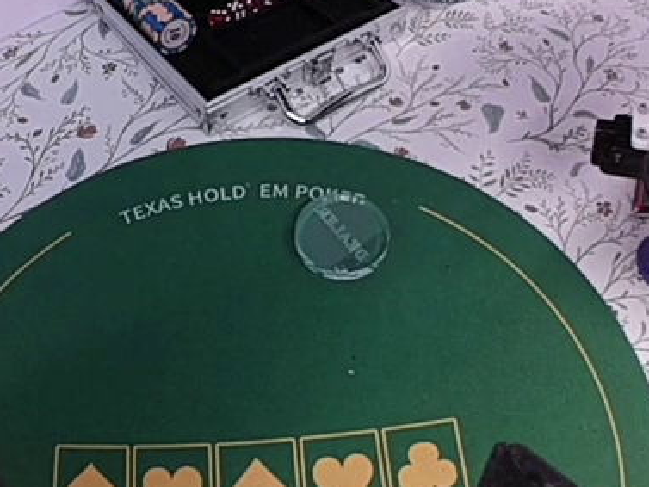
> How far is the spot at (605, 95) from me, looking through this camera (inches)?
18.6 in
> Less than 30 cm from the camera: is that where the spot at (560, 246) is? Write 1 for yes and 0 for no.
0
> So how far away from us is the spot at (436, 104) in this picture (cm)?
45.1 cm
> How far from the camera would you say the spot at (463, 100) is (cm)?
45.6 cm
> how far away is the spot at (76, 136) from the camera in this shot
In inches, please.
16.3 in
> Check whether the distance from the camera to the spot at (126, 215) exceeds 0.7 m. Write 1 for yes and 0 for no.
0
